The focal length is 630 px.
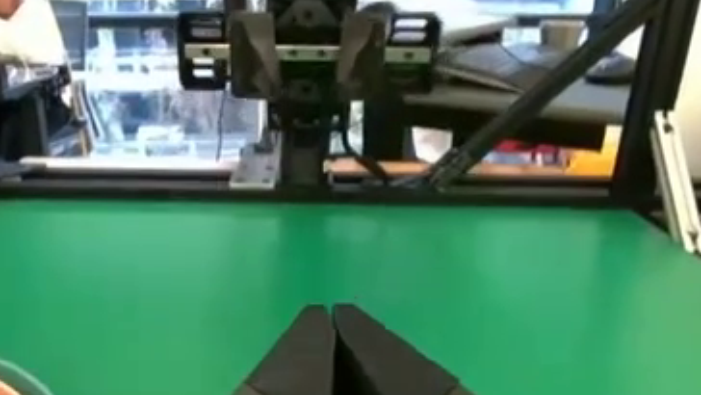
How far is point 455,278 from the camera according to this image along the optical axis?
0.555 meters

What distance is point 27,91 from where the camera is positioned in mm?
2084

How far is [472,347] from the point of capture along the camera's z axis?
17.85 inches

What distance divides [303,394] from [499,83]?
3.310 ft

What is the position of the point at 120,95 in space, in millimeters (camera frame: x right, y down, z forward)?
(-1248, -555, 3265)

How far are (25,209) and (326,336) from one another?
67.7 centimetres

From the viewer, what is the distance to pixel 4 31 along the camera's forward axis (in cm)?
221.0

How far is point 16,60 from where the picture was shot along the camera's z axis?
2194 mm

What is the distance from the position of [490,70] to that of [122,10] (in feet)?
8.670

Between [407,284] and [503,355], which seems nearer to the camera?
[503,355]

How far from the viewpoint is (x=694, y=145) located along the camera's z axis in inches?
144.15

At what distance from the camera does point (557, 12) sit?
3.589m

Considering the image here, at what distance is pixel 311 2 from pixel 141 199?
1.184ft

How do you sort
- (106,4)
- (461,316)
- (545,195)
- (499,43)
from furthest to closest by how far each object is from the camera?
(106,4) > (499,43) > (545,195) > (461,316)

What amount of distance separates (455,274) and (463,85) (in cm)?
56.0

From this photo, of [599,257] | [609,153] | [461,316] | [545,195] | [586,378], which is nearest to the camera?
[586,378]

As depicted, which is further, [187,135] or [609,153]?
[187,135]

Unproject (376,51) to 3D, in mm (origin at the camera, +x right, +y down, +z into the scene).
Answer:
(16, -97, 424)

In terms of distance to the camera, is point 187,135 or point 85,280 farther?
point 187,135

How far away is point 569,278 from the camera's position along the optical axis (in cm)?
56.7

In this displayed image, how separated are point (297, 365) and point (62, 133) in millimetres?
2601

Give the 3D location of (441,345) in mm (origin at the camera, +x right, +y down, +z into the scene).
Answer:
(64, 106, 453)

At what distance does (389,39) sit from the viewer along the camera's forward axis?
0.450 m
